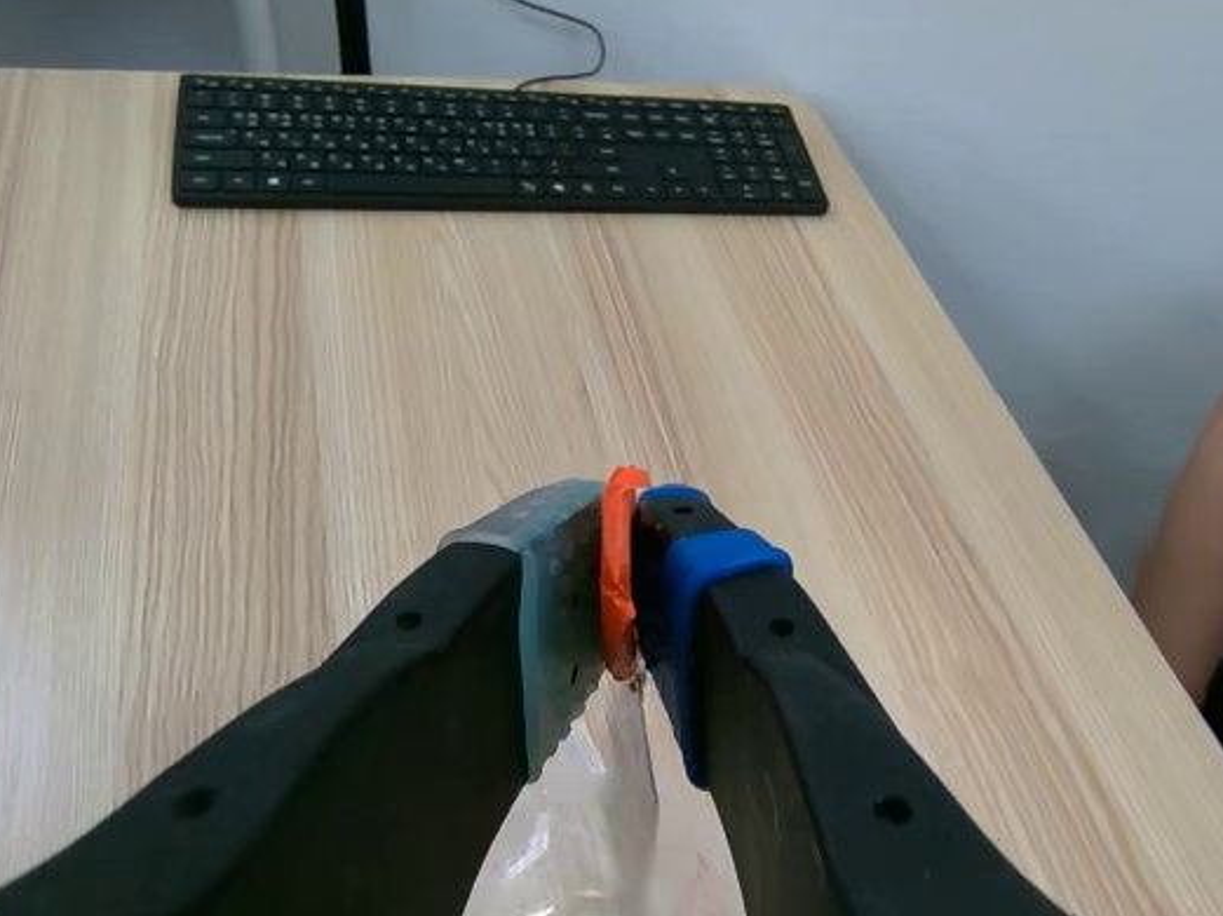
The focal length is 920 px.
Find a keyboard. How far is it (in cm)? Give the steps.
Pixel: (261, 144)
Endpoints: (177, 140), (808, 156)
Apparent size = sqrt((808 - 177)^2 + (156 - 140)^2) = 631 px
Real size: about 40.8 cm
Depth = focal length * real size / apparent size = 920 * 40.8 / 631 = 59.5 cm
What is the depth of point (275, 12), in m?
0.88
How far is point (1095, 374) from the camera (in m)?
0.80
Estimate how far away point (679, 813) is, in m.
0.38
